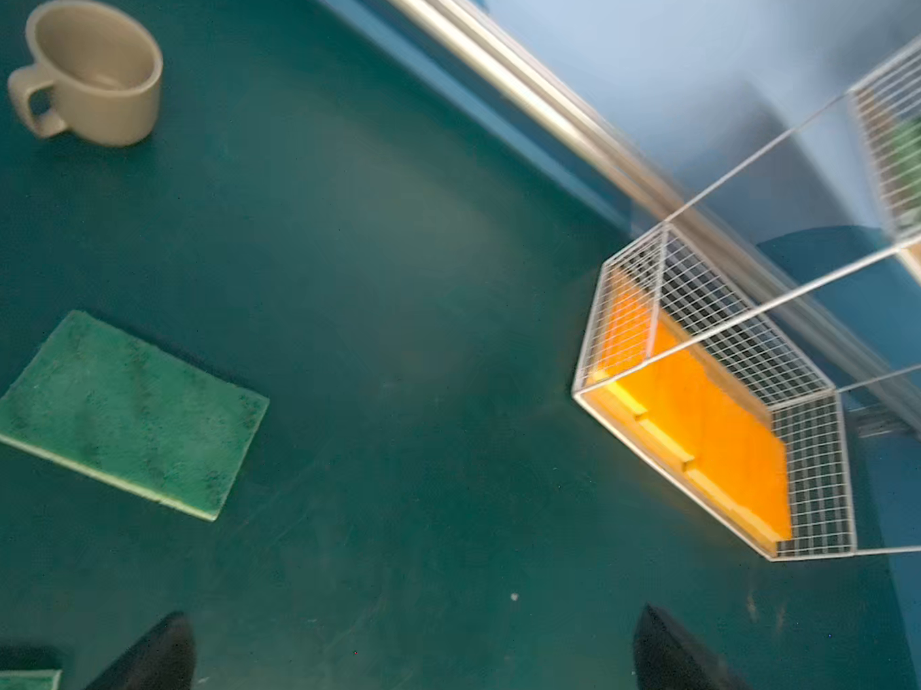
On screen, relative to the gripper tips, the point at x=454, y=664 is lower.
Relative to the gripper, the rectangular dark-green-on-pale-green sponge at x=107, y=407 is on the left.
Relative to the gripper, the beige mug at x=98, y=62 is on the left.
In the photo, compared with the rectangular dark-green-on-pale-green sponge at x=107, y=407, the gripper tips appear lower.
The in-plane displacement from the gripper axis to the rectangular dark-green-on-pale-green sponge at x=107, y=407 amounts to 6 inches left and 2 inches down.
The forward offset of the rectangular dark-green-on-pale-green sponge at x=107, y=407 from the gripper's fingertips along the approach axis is 6 inches.
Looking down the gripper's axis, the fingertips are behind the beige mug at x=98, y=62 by 10 inches.
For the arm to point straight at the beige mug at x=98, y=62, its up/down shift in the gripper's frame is 4 inches up.
